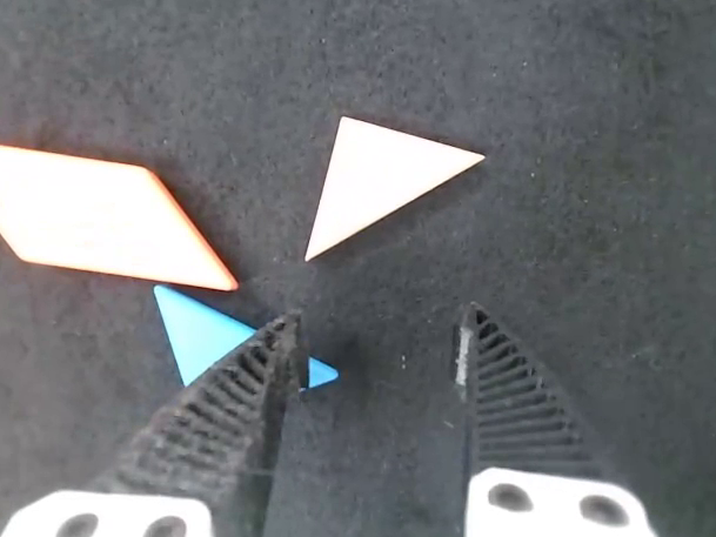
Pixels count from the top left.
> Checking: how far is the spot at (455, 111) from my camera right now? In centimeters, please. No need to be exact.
13 centimeters, roughly.
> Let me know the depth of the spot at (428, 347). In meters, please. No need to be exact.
0.14 meters, roughly.
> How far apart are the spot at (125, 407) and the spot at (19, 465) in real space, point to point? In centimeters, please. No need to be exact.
That's roughly 3 centimeters.
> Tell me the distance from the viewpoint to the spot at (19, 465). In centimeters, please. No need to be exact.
It's 13 centimeters away.
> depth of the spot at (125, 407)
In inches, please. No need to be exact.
5 inches from the camera.
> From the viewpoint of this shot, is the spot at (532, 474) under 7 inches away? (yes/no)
yes
